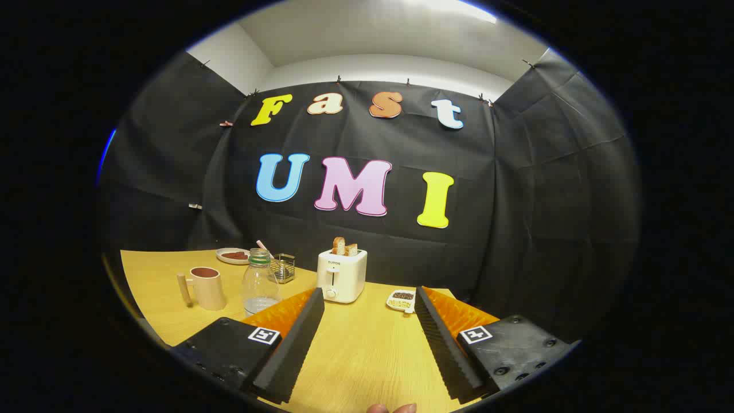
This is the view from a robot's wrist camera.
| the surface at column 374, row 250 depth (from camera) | 83.2 cm |
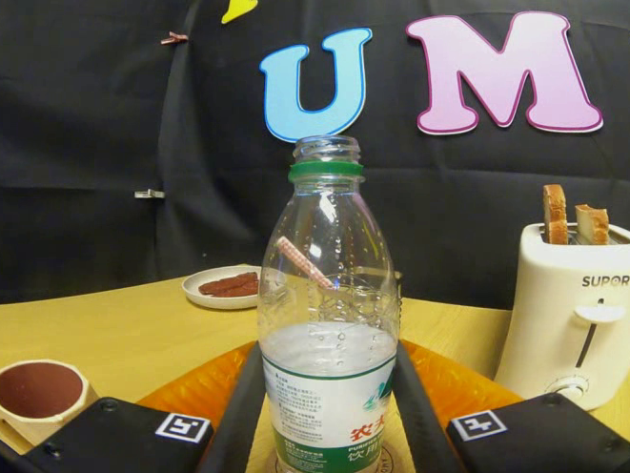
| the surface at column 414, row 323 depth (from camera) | 38.4 cm |
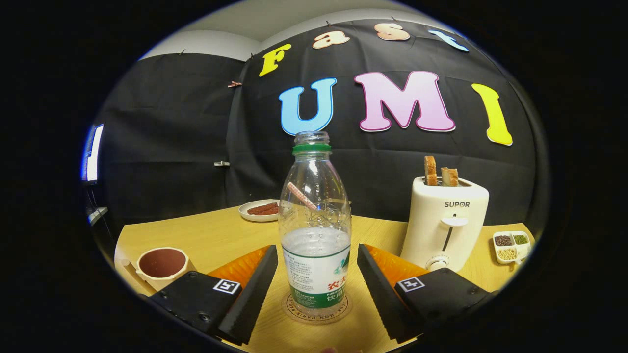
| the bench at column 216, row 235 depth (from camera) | 39.1 cm |
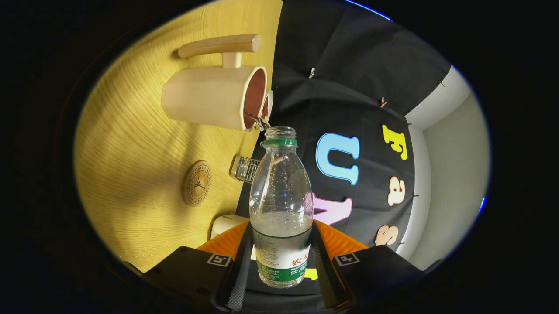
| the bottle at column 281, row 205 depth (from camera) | 11.2 cm |
